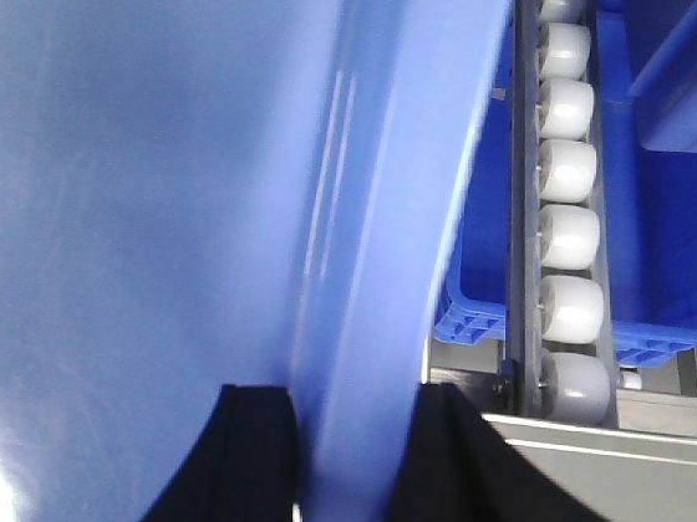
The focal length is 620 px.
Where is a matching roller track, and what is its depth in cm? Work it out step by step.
Position in the image: (570, 241)
Opposite edges: (511, 207), (602, 201)
Size in the image = √((602 − 511)² + (207 − 201)²) = 91 px
True size ≈ 4.0 cm
Depth = focal length × true size / size in the image = 620 × 4.0 / 91 = 27.3 cm
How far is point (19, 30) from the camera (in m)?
0.17
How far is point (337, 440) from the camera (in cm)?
9.4
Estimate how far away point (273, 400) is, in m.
0.10
